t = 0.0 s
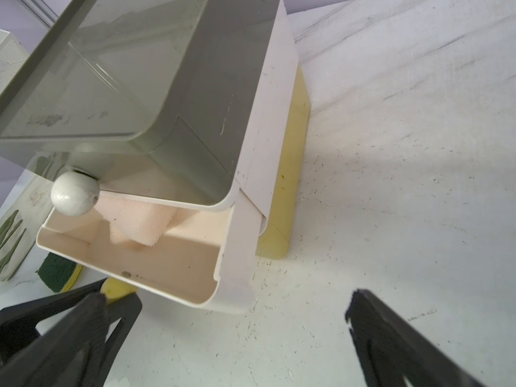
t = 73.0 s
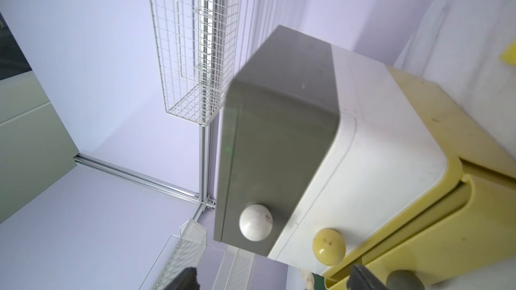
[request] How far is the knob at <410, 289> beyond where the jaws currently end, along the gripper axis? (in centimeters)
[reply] about 3.6 cm
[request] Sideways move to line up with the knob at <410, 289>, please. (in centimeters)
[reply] 11.1 cm right
